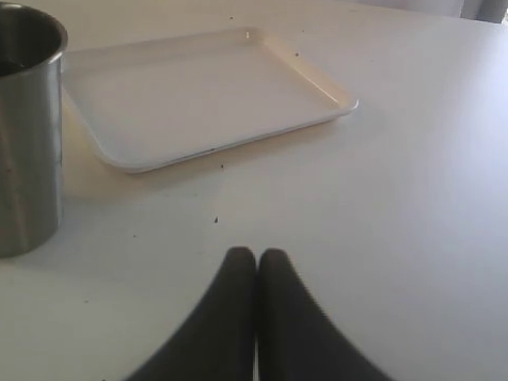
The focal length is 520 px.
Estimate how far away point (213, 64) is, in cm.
52.6
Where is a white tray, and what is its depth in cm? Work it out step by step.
Location: (163, 101)
Endpoints: (79, 115), (329, 80)
Size in pixels = √((329 - 79)² + (115 - 80)²) = 252 px
Actual size ≈ 23.3 cm
Distance from the camera = focal length · actual size / size in pixels = 520 · 23.3 / 252 = 48.1 cm
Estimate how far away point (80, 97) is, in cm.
45.1
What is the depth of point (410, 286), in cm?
32.3
